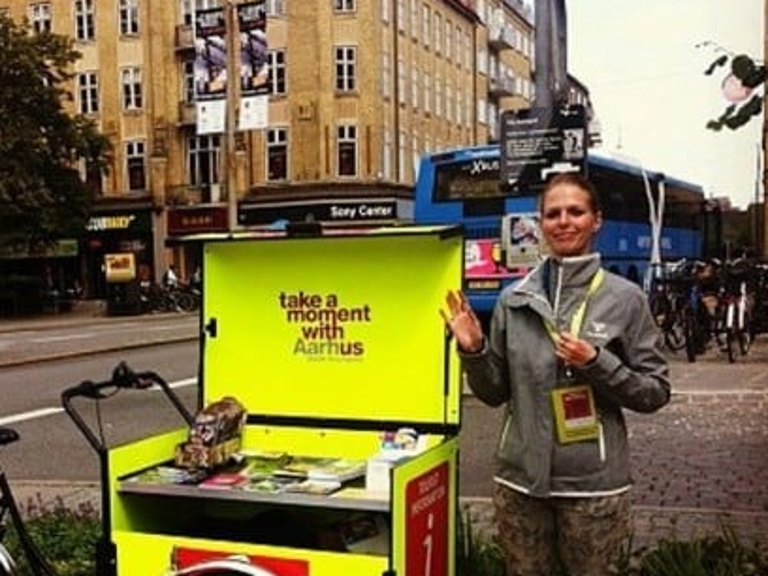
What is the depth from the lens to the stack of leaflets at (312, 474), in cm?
438.7
